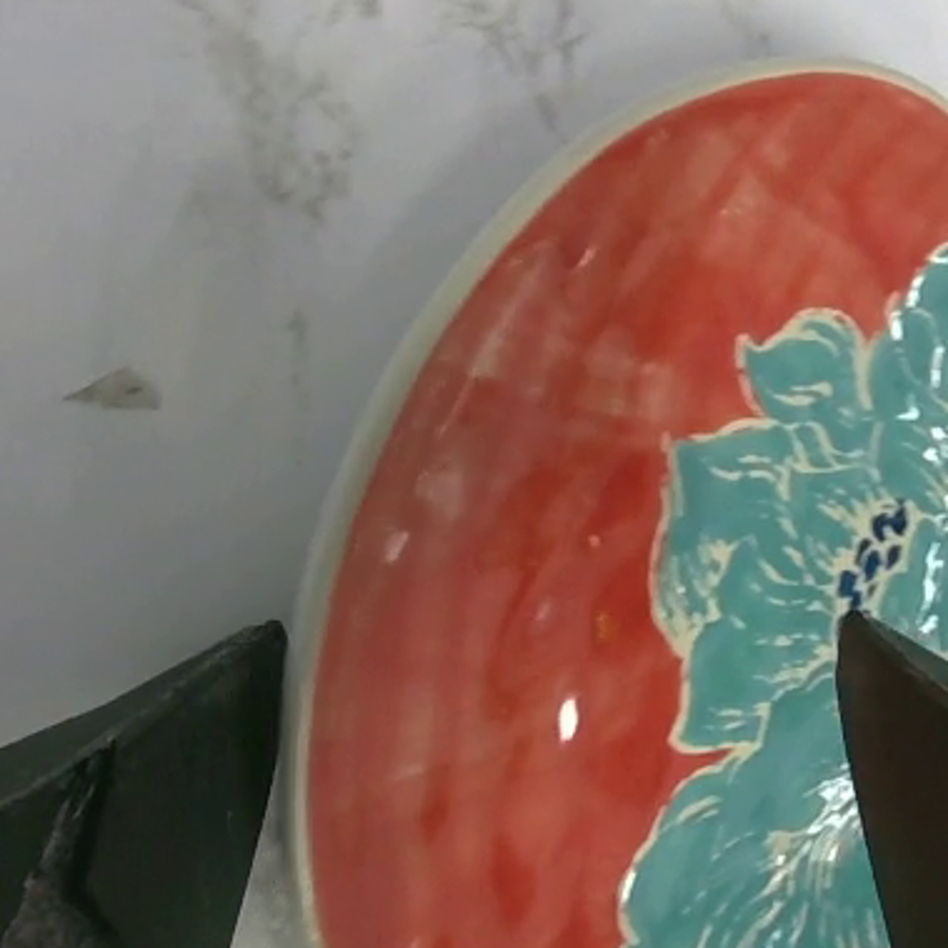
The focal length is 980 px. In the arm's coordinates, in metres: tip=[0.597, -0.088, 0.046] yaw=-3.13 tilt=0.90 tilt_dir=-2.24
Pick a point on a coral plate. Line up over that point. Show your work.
Coral plate: at (554, 546)
Where the gripper would land: (501, 622)
Gap right in the picture: about 0.012 m
Gap up in the picture: about 0.011 m
Picture right, in the arm's axes = (cos(yaw), sin(yaw)) = (cos(-3.13), sin(-3.13)) = (-1.000, -0.012)
Picture up, in the arm's axes = (-sin(yaw), cos(yaw)) = (0.012, -1.000)
Move = gap right * picture right + gap up * picture up = 0.012 * (-1.000, -0.012) + 0.011 * (0.012, -1.000) = (-0.012, -0.011) m
Target = tip + move = (0.597, -0.088) + (-0.012, -0.011) = (0.585, -0.099) m
Distance to move = sqrt((-0.012)^2 + (-0.011)^2) = 0.016 m
Lined up before the move (within 0.02 m)? 0.016 < 0.02, so yes
